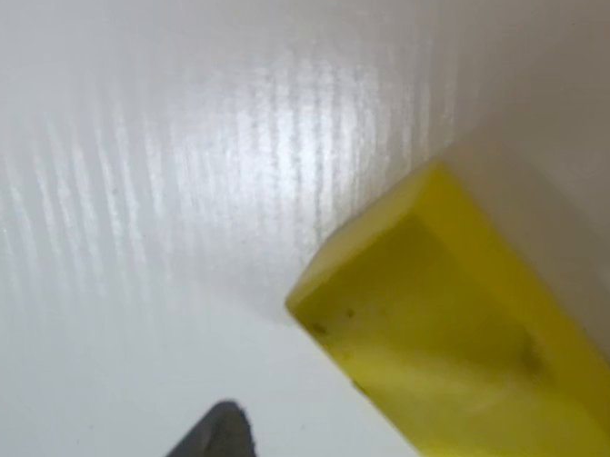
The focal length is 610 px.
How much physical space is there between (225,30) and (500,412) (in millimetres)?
70

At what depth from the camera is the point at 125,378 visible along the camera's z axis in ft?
0.49

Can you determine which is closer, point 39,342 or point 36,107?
point 36,107

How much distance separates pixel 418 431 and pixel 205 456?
1.25 inches

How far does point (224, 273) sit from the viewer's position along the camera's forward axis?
0.12m

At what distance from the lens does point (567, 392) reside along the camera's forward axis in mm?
89

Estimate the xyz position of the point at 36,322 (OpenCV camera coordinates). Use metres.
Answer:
(-0.052, 0.016, 0.148)

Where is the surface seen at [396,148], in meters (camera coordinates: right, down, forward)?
(0.015, -0.012, 0.099)

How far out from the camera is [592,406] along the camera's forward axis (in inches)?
3.60

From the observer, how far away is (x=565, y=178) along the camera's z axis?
0.296ft

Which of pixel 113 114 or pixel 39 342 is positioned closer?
pixel 113 114

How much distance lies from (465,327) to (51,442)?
11.2cm

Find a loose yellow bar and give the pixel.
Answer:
[476,372]

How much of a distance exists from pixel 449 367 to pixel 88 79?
0.07m

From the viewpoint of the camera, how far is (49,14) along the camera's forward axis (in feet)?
0.35

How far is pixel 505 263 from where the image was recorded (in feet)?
0.31

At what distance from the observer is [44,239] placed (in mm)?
135

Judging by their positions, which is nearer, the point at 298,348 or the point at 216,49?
the point at 216,49
